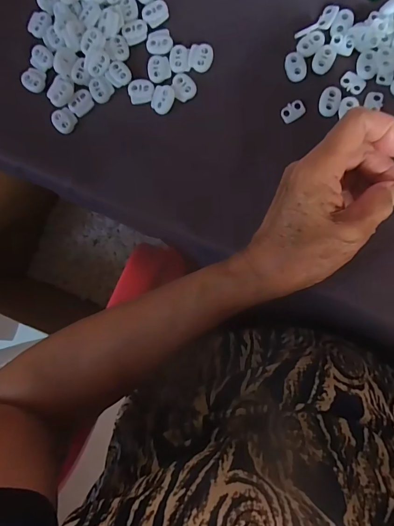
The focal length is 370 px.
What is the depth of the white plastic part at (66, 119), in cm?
32.1
